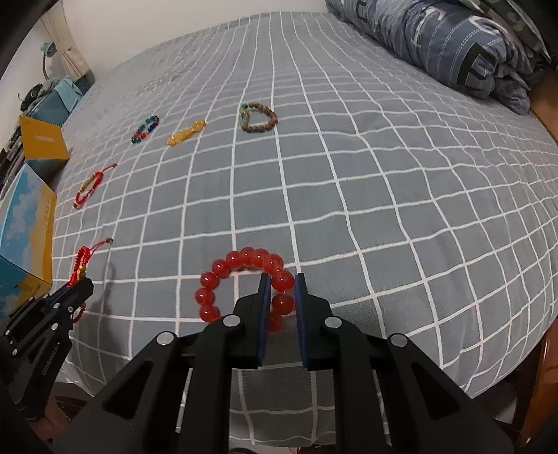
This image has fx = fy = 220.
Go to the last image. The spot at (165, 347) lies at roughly 2.2 inches from the camera.
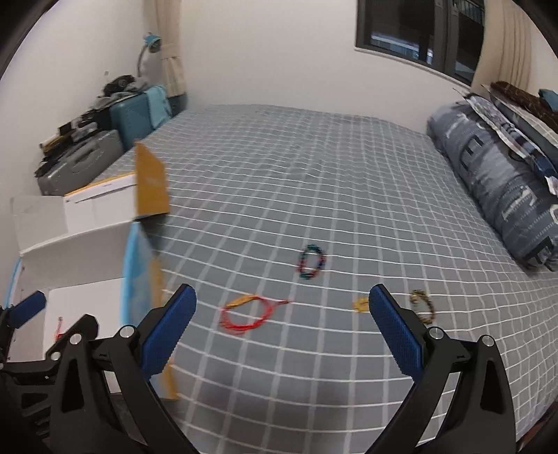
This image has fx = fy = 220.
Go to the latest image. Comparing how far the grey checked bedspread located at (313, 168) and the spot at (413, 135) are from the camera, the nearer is the grey checked bedspread located at (313, 168).
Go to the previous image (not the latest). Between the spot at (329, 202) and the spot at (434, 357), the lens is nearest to the spot at (434, 357).
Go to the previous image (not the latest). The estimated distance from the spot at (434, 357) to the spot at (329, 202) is 6.2 inches.
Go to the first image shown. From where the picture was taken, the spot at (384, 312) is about 5.2 inches away.
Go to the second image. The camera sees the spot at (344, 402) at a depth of 7.8 inches.
